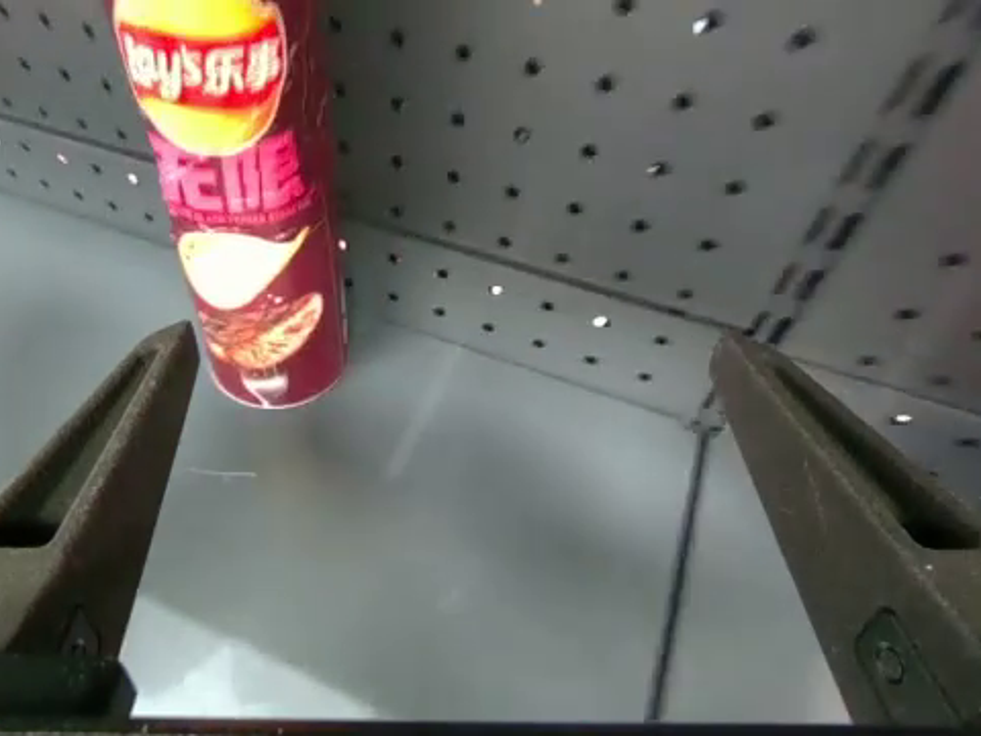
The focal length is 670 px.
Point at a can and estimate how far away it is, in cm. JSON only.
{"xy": [221, 58], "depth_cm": 18.5}
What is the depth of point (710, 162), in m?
0.225
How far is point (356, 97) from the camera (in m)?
0.266
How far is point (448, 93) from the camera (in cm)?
24.8
